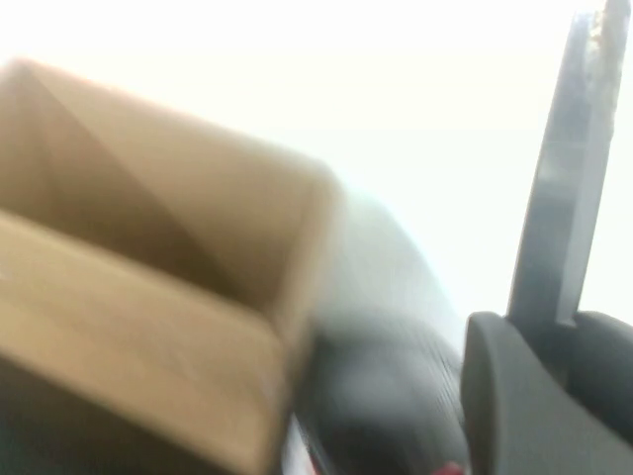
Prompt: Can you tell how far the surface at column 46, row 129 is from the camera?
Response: About 41.6 centimetres

